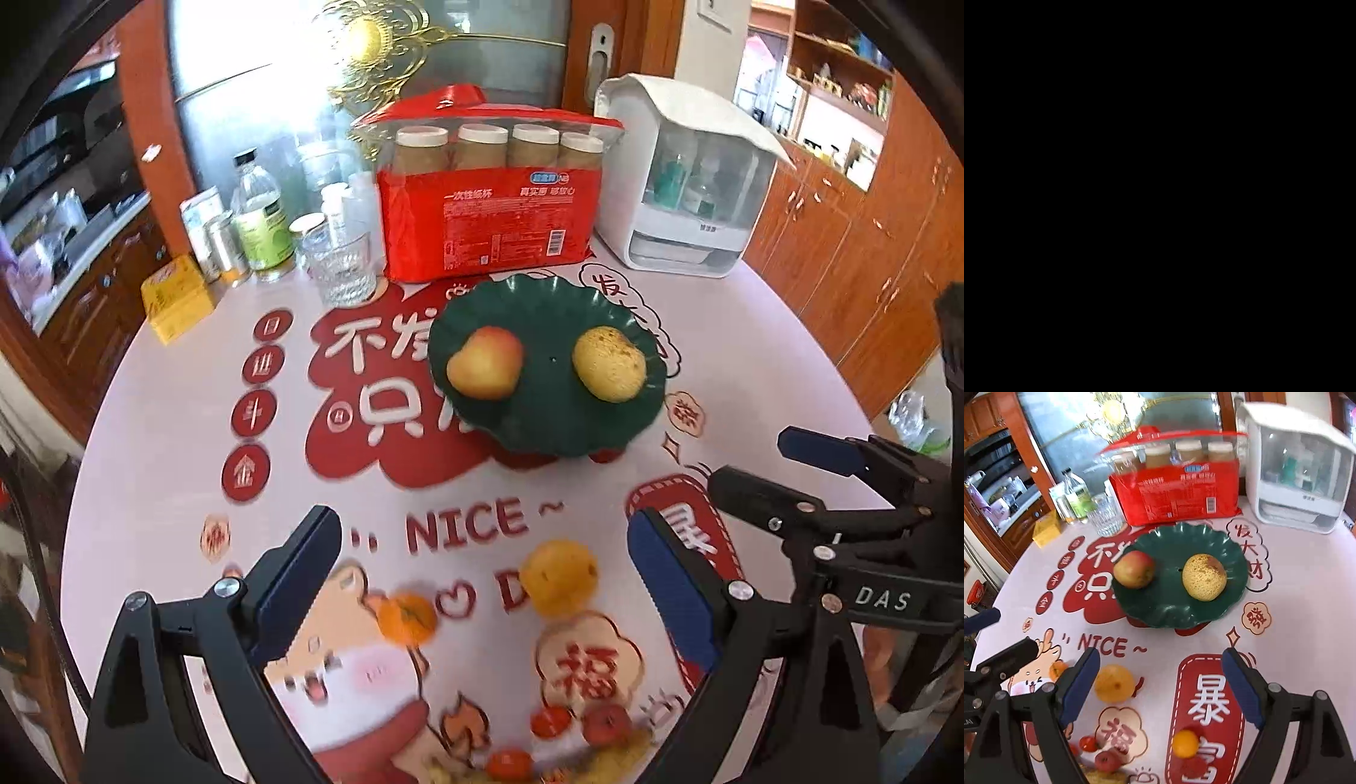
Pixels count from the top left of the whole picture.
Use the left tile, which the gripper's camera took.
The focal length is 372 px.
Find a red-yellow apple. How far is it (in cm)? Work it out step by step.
Pixel: (485, 369)
Endpoints: (475, 398), (495, 327)
Size in pixels = √((495 − 475)² + (398 − 327)²) = 74 px
Physical size ≈ 6.3 cm
Distance from the camera = focal length × physical size / size in pixels = 372 × 6.3 / 74 = 31.7 cm
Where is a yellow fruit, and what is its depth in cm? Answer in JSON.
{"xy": [559, 577], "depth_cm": 20.9}
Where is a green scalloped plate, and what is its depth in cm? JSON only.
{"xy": [546, 302], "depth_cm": 41.4}
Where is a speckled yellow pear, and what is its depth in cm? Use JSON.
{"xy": [610, 364], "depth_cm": 30.6}
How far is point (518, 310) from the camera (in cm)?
40.6
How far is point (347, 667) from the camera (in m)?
0.20
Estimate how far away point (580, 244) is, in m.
0.47
